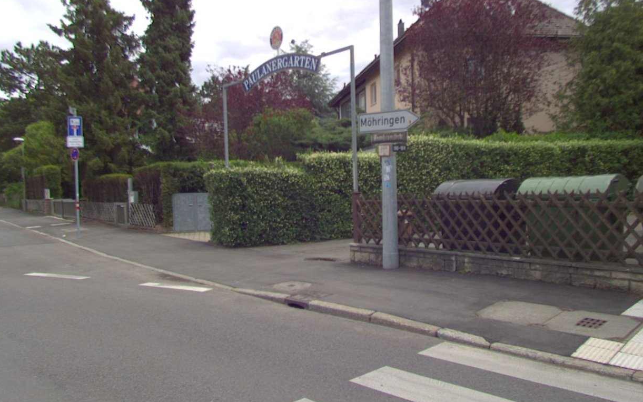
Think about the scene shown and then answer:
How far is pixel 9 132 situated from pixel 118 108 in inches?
1240

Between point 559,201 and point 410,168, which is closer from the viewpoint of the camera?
point 559,201

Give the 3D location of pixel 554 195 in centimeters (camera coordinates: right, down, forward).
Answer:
(326, -8, 739)

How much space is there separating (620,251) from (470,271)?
6.92 ft

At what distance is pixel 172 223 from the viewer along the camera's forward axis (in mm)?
17350

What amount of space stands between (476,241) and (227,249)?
6.69 meters

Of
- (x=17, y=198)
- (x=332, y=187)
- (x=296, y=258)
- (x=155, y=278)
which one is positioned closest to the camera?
(x=155, y=278)

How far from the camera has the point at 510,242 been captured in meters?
7.69

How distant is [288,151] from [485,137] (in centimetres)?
674

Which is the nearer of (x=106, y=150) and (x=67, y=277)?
(x=67, y=277)

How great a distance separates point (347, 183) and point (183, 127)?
12.2 meters

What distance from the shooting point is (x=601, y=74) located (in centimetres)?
1829

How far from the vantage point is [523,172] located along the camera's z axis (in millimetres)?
14963

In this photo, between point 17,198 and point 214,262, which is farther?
point 17,198

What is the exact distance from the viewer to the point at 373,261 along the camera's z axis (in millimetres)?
9451

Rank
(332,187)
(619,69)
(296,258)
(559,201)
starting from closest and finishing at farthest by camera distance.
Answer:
(559,201) < (296,258) < (332,187) < (619,69)

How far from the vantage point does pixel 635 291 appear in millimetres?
6384

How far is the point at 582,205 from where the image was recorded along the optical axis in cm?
689

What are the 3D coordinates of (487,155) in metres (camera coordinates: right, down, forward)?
(4.56, -1.21, 14.50)

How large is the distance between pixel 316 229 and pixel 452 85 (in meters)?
8.64

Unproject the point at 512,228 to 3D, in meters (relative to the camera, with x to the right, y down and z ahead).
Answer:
(2.75, 0.38, 7.61)

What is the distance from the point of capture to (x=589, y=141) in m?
15.2

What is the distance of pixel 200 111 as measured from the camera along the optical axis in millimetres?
24682
